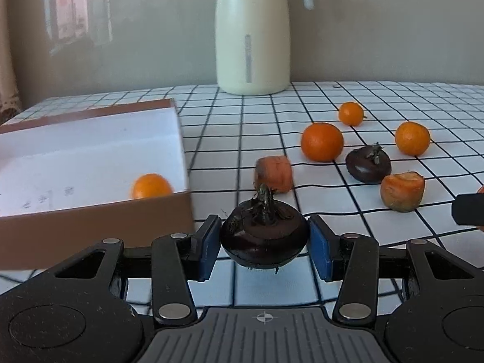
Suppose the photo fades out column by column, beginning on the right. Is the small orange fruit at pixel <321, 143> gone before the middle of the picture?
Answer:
yes
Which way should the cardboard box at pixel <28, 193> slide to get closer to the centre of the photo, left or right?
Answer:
right
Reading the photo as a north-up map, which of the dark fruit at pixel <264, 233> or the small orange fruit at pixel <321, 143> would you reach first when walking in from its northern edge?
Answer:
the small orange fruit
